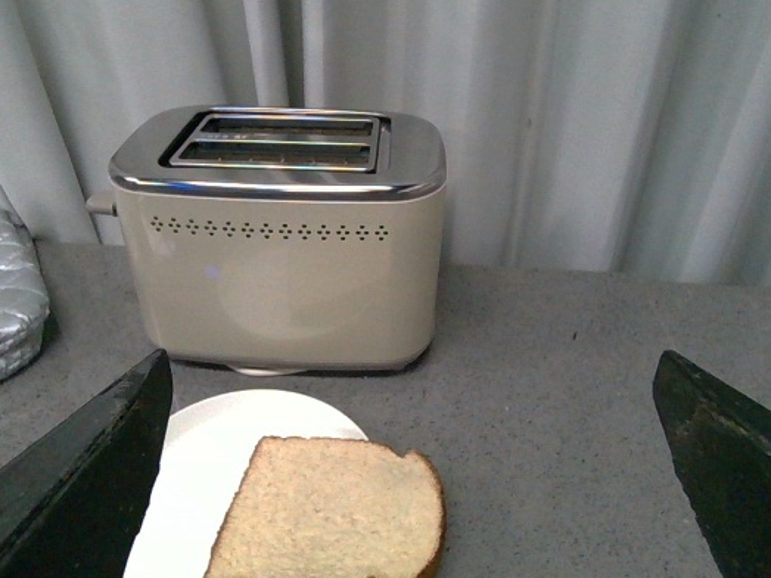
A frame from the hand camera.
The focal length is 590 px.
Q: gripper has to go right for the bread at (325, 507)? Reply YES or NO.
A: NO
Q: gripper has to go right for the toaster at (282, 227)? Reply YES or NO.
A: NO
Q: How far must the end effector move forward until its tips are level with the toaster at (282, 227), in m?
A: 0.281 m
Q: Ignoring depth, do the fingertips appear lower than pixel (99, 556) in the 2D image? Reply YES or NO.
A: NO
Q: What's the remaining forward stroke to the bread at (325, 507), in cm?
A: 15.4 cm
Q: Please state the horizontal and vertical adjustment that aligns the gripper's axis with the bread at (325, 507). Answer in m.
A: 0.026 m to the left, 0.260 m down
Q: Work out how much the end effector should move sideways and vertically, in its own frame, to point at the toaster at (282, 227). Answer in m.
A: 0.058 m to the left, 0.132 m down
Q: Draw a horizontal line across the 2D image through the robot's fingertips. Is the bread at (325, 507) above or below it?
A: below
